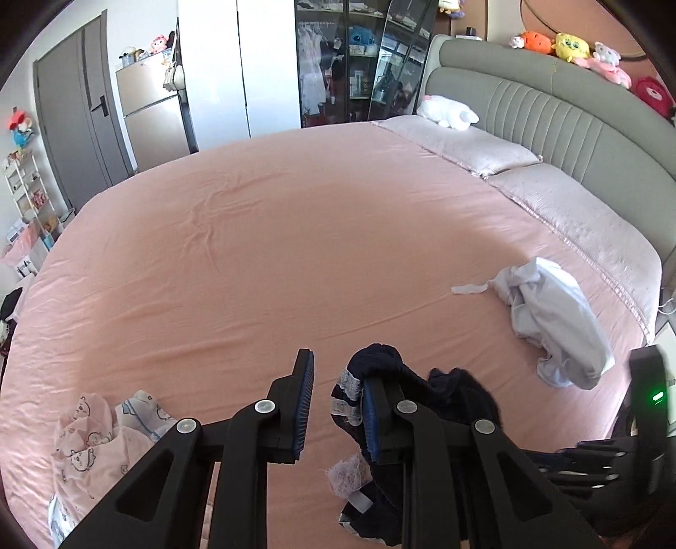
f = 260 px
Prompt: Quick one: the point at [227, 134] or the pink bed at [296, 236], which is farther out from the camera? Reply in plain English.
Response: As for the pink bed at [296, 236] and the point at [227, 134], the farther away is the point at [227, 134].

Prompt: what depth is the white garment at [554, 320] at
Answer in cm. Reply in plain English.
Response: The range from the camera to the white garment at [554, 320] is 24.2 cm.

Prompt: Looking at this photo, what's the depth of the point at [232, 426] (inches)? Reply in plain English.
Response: The range from the camera to the point at [232, 426] is 2.6 in.

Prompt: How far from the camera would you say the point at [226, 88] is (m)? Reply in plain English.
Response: The point at [226, 88] lies at roughly 1.296 m from the camera.

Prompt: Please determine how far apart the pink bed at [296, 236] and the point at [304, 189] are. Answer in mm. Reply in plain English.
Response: The real-world distance between the pink bed at [296, 236] and the point at [304, 189] is approximately 197 mm.

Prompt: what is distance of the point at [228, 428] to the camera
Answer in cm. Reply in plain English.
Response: In this image, the depth of the point at [228, 428] is roughly 6.5 cm.

